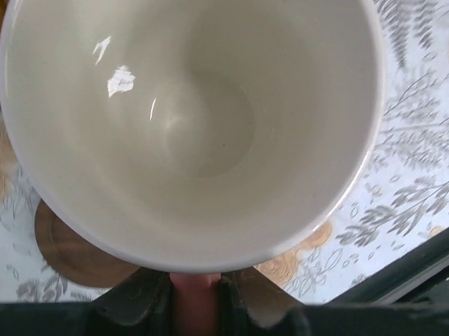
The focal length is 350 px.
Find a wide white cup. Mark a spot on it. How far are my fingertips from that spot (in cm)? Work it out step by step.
Where the fingertips would meet: at (203, 245), depth ≈ 14.9 cm
Wide white cup: at (190, 106), depth ≈ 16.2 cm
Forward = object depth - fingertip depth = 16.2 - 14.9 = 1.3 cm
Right of the fingertips ≈ -0.6 cm
Down from the fingertips ≈ -6.2 cm
Straight-line distance = √(forward² + right² + down²) = √(1.3² + (-0.6)² + (-6.2)²) = 6.4 cm
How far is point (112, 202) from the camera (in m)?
0.10
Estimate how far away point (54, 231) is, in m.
0.24
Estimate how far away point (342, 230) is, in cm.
27.3
